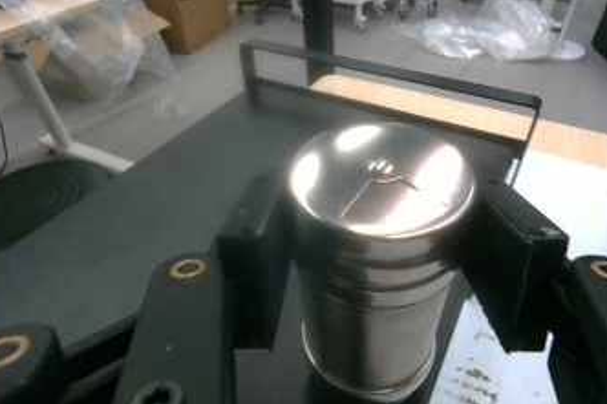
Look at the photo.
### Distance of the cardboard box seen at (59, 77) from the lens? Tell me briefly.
Maybe 1.970 metres.

